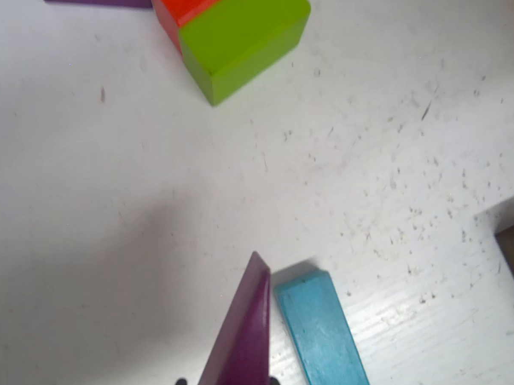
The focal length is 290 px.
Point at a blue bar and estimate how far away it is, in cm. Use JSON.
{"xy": [307, 297], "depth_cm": 14.9}
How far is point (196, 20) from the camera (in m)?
0.139
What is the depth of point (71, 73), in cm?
16.8
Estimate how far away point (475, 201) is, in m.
0.167
